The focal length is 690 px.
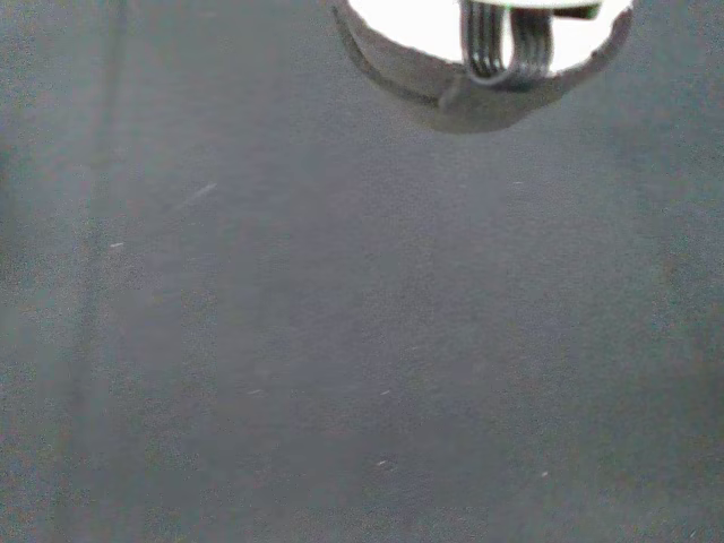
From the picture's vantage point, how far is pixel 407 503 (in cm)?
22.3

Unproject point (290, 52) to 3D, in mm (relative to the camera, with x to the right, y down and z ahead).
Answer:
(-36, -105, 332)

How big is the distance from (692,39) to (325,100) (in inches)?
6.57

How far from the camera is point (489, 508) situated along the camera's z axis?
0.724 ft

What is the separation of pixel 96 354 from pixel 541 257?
171 millimetres

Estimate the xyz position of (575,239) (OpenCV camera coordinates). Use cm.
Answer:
(8.1, -1.3, 26.6)

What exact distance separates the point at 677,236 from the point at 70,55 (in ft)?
0.953

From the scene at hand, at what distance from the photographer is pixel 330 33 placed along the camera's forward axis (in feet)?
1.102

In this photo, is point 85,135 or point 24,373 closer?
point 24,373

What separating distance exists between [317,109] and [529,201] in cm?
10.5

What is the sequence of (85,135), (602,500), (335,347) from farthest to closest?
1. (85,135)
2. (335,347)
3. (602,500)

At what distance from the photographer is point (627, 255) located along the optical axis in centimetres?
26.1

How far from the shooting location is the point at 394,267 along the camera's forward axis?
0.267m

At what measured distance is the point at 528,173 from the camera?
0.284m

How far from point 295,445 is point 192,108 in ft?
0.551

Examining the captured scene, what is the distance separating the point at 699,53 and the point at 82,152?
0.277m

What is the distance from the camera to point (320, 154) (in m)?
0.299

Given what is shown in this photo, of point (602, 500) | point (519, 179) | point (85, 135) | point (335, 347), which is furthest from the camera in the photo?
point (85, 135)

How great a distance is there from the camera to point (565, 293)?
255mm

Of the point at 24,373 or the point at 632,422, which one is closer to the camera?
the point at 632,422

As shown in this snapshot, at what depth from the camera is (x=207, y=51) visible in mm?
337

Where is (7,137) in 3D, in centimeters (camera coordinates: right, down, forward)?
(-16.4, -6.2, 32.0)
